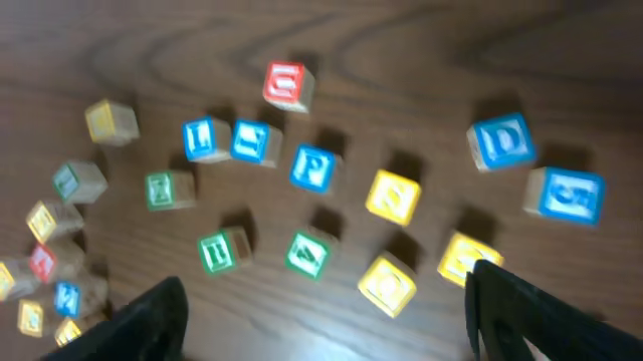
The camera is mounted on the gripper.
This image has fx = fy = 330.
Question: Along the gripper's forward direction, how far do the fingertips have left to the green-framed cube at 171,184?
A) 7.3 in B) 2.3 in C) 13.0 in D) 4.1 in
Answer: A)

Question: Can you tell me the distance from the gripper's fingers to the yellowish cube at 394,196?
A) 3.6 in B) 5.8 in
Answer: B)

Question: How far across, left or right, is the green-framed cube at 171,184 from the jaws?
A) 5.1 in right B) 5.1 in left
Answer: B)

Question: What's the distance from my viewpoint to the yellow-faced block at 467,250?
A) 5.0 in B) 8.4 in C) 14.1 in D) 3.0 in
Answer: B)

Question: How far is the blue block at 500,141 from the end of the gripper fingers?
A) 4.9 in B) 6.9 in
Answer: B)

Question: left or right of the gripper, the yellow-faced block at 467,250?
A) left B) right
Answer: B)

